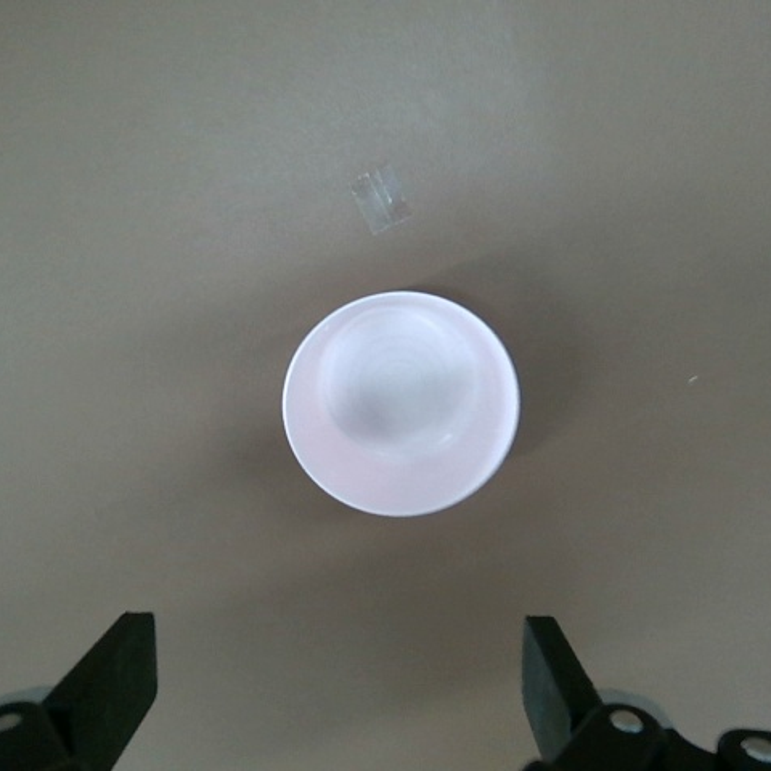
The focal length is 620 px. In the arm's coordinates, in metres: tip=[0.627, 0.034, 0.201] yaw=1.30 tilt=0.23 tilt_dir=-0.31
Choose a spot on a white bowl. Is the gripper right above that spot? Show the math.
White bowl: at (402, 386)
Spot straight below the gripper: (364, 393)
Error right in the image ≈ 0.022 m
Error up in the image ≈ 0.004 m
Image right, in the arm's axes = (cos(yaw), sin(yaw)) = (cos(1.30), sin(1.30)) = (0.267, 0.964)
Image up, in the arm's axes = (-sin(yaw), cos(yaw)) = (-0.964, 0.267)
Move = error right * image right + error up * image up = 0.022 * (0.267, 0.964) + 0.004 * (-0.964, 0.267) = (0.002, 0.022) m
Target = tip + move = (0.627, 0.034) + (0.002, 0.022) = (0.629, 0.056) m
Length of the move = sqrt(0.002^2 + 0.022^2) = 0.022 m
Lined up (within 0.02 m)? 0.022 >= 0.02, so no
